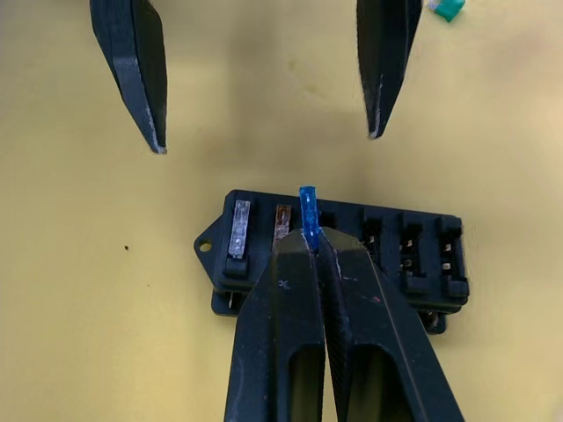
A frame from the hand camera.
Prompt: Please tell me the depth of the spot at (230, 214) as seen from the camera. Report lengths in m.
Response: The range from the camera to the spot at (230, 214) is 0.123 meters.

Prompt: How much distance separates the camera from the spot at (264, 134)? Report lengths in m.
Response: The distance between the lens and the spot at (264, 134) is 0.160 meters.

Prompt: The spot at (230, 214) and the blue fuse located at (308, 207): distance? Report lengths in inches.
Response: Measured in 3D, the distance from the spot at (230, 214) to the blue fuse located at (308, 207) is 1.3 inches.

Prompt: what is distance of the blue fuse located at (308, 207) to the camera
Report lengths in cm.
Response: From where the picture was taken, the blue fuse located at (308, 207) is about 10.3 centimeters away.

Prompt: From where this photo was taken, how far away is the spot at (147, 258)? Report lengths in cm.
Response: Along the camera's viewing axis, the spot at (147, 258) is 13.2 centimeters out.

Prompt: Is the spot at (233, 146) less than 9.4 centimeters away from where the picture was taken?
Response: no

